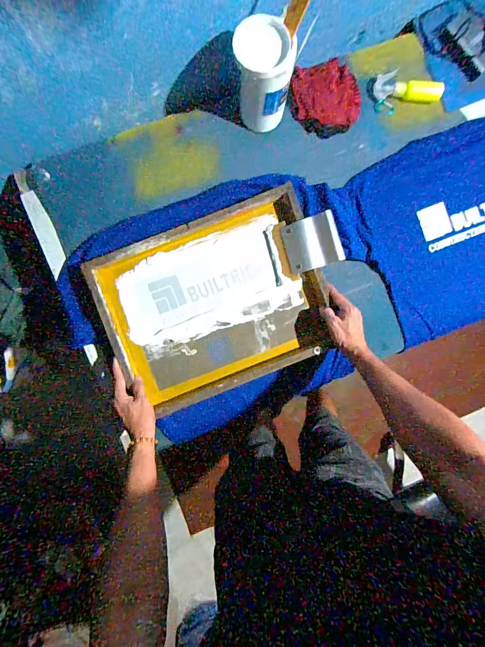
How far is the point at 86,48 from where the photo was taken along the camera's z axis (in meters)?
0.544

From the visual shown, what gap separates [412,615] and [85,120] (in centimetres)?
96.7

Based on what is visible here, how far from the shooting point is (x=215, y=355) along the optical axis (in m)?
0.674

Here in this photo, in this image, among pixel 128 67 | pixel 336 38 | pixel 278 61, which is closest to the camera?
pixel 278 61

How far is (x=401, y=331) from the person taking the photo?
0.706 metres

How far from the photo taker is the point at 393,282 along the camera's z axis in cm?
68.9

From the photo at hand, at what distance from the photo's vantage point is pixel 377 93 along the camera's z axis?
0.678 metres

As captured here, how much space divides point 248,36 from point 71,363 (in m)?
0.675

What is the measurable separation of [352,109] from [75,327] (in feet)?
2.509

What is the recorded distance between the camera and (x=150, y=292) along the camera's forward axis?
667 millimetres

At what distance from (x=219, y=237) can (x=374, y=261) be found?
0.348 meters

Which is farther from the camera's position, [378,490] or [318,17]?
[318,17]

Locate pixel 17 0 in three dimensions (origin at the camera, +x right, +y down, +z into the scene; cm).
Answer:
(-34.1, -48.9, 46.5)

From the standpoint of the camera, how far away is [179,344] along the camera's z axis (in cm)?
66.7

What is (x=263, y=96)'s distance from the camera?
1.872 ft

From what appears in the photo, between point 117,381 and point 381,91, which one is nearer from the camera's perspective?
point 117,381

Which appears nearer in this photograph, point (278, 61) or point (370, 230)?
point (278, 61)

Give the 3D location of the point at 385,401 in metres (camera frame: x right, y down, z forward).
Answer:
(0.234, 0.128, 0.503)

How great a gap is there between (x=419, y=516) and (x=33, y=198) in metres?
0.914

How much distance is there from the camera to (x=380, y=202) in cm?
67.2

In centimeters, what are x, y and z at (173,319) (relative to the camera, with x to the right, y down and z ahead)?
(-15.1, -0.9, 66.9)

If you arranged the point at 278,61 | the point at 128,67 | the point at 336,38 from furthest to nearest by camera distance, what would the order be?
the point at 336,38 > the point at 128,67 > the point at 278,61

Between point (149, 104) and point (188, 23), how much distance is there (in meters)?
0.154
